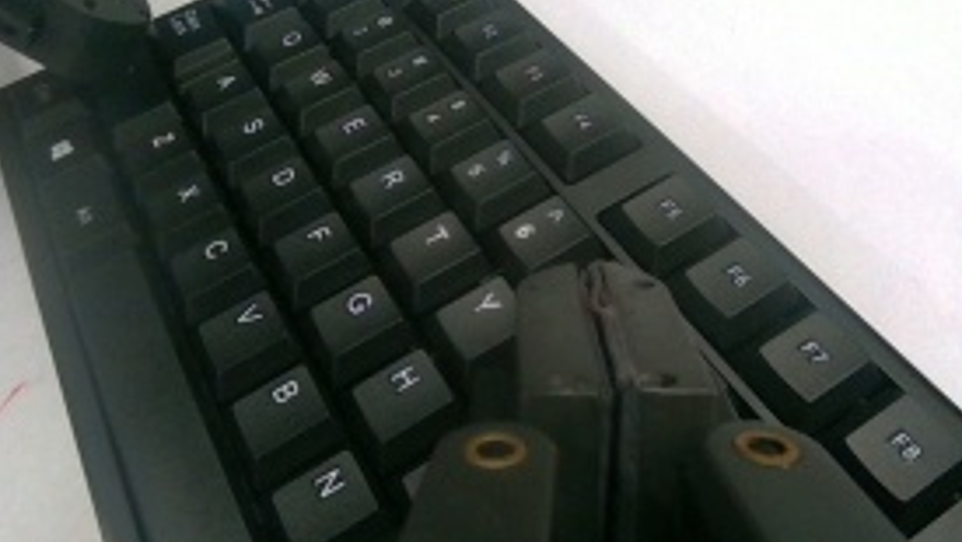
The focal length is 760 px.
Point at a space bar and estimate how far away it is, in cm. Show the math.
Pixel: (190, 522)
Opposite edges: (110, 432), (193, 405)
Apparent size = √((193 − 110)² + (432 − 405)²) = 87 px
Actual size ≈ 1.5 cm
Distance from the camera = focal length × actual size ÷ apparent size = 760 × 1.5 ÷ 87 = 13.1 cm
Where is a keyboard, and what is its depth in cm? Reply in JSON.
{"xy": [292, 215], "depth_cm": 15.4}
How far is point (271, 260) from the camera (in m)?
0.150
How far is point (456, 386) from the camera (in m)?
0.133
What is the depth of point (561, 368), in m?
0.082
